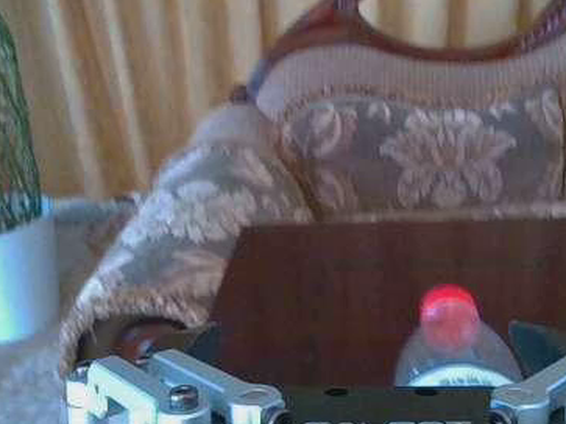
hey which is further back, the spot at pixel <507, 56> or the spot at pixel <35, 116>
spot at pixel <35, 116>
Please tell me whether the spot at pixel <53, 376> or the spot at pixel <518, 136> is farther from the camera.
spot at pixel <53, 376>
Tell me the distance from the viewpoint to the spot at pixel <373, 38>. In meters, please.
1.6
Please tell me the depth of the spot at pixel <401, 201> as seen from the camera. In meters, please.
1.4
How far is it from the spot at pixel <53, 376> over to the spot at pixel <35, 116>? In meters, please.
1.1
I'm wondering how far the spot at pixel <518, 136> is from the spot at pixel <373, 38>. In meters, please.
0.5
